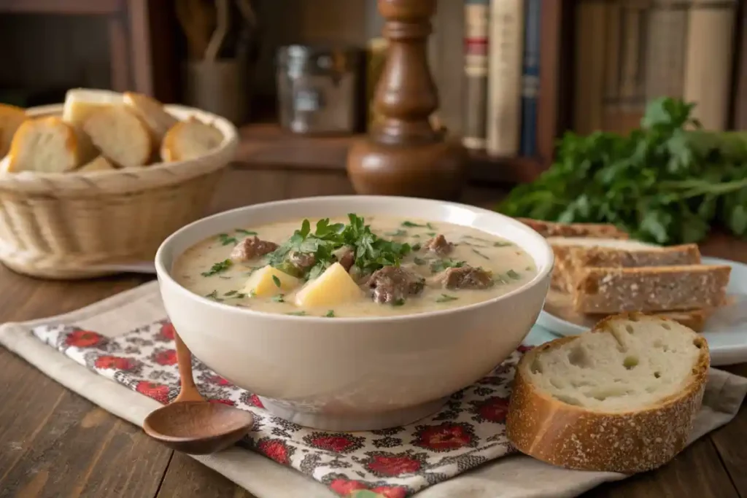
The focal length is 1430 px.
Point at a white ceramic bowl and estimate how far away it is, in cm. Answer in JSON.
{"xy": [352, 348], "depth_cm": 58.0}
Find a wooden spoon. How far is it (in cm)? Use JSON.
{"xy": [195, 415], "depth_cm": 63.0}
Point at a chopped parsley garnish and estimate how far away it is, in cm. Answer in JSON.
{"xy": [335, 240], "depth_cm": 65.8}
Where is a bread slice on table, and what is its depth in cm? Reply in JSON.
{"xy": [610, 396], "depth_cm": 62.4}
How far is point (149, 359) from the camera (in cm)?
71.6
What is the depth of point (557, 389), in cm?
62.6
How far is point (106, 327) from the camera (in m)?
0.76
